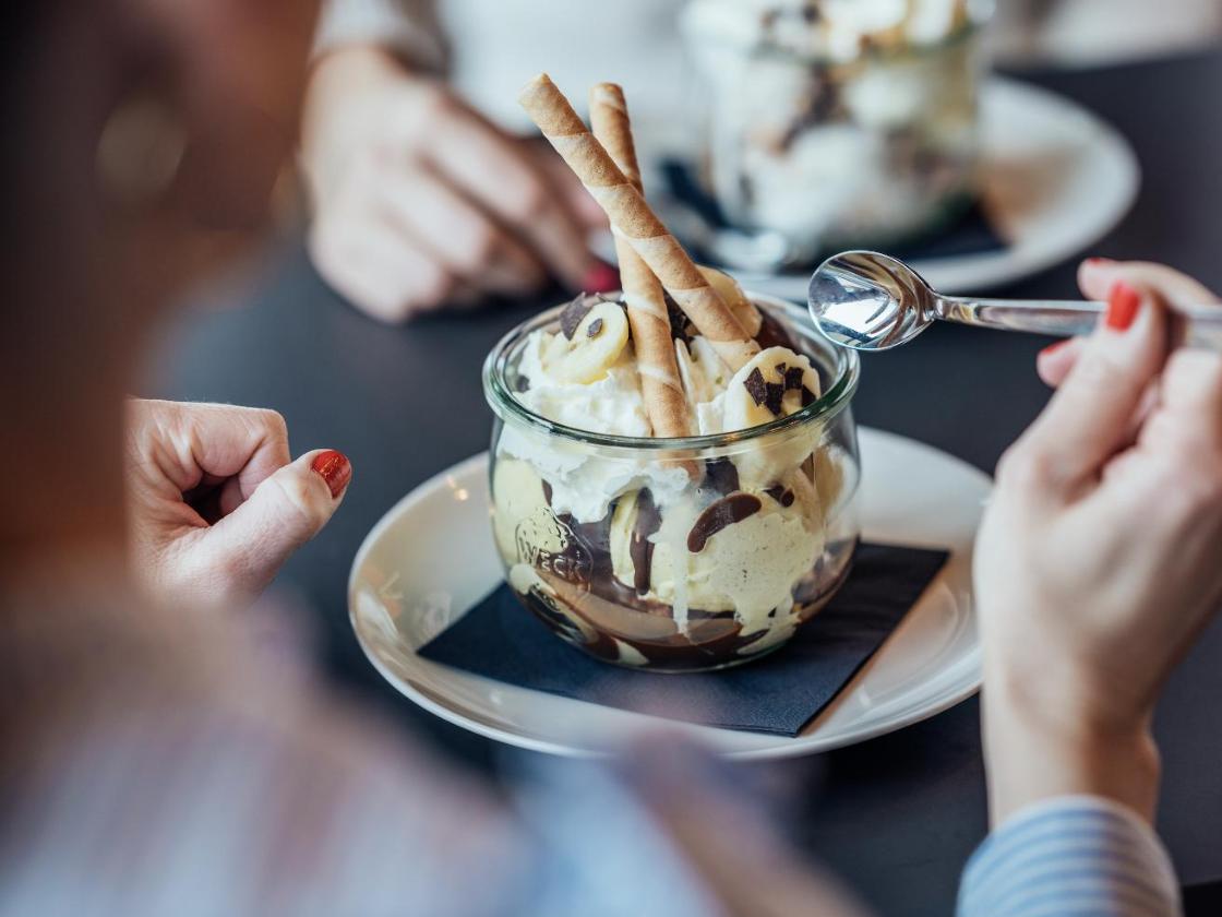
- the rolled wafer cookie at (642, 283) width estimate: 0.010 m.
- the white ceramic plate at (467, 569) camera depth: 0.688 m.
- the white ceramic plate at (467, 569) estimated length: 0.184 m.
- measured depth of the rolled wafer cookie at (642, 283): 0.623 m.
